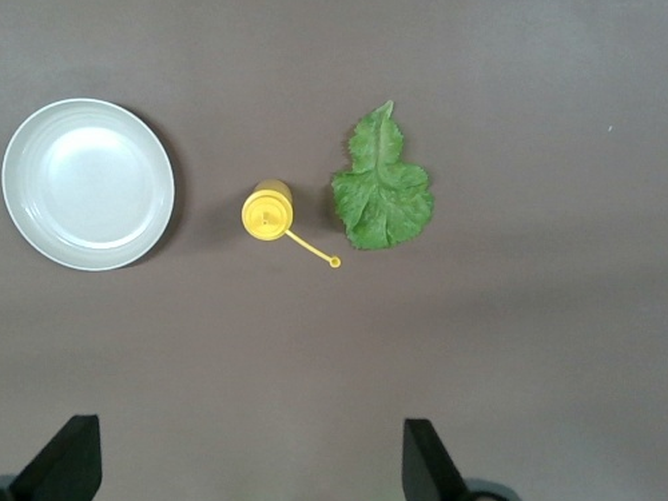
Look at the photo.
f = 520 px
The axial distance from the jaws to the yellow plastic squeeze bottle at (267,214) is 31.5 cm.
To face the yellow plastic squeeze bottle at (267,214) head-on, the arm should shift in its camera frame up.
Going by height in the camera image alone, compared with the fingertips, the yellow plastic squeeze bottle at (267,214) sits higher.
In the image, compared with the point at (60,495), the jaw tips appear higher.
